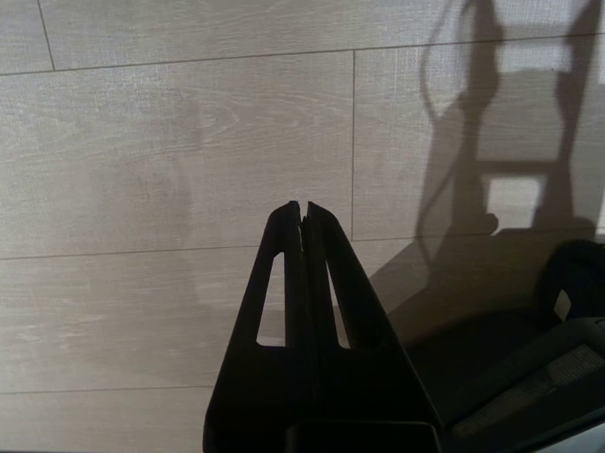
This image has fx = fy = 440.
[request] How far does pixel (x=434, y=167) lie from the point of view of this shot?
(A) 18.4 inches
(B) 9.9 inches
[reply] (A) 18.4 inches
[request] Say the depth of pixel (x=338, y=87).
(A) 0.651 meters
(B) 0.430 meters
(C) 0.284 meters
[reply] (B) 0.430 meters
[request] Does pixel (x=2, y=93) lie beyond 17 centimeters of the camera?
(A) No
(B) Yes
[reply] (B) Yes
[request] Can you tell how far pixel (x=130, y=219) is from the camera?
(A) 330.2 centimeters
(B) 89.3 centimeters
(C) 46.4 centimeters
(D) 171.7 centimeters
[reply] (C) 46.4 centimeters
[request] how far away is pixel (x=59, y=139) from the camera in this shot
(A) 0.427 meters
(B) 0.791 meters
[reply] (A) 0.427 meters
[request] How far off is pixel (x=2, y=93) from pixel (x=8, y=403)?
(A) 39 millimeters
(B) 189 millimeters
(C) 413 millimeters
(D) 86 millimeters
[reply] (C) 413 millimeters
